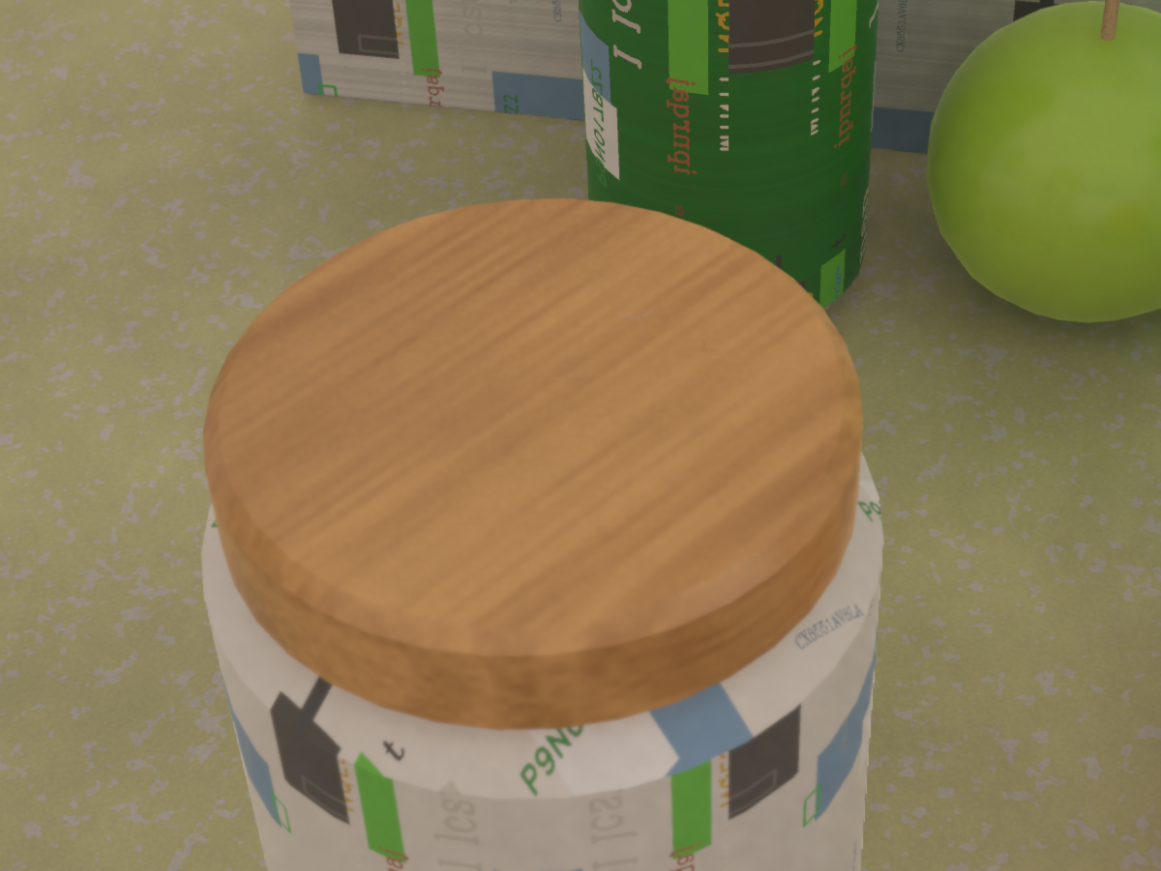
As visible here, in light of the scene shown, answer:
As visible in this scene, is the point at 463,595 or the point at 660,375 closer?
the point at 463,595

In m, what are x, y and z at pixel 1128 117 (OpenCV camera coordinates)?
(0.094, -0.055, 0.395)

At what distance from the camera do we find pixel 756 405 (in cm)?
23.6

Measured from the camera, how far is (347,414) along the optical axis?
238 millimetres

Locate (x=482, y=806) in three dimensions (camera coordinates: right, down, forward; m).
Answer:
(-0.010, 0.037, 0.228)

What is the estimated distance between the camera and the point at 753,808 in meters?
0.239

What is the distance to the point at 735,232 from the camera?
16.21 inches

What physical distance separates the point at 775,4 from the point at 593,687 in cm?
18.8

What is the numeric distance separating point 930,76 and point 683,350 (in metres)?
0.233

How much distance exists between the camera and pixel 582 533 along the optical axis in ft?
0.736

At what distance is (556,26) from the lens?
0.470 metres

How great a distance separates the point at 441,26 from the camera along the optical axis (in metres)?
0.477

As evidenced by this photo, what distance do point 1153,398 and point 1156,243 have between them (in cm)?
3.2

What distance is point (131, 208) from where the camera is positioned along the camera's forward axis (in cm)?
47.1

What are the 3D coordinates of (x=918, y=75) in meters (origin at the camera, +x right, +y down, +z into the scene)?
(0.067, -0.072, 0.460)

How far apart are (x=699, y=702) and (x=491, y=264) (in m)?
0.056

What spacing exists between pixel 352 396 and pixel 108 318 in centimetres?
21.8

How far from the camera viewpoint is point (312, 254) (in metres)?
0.458
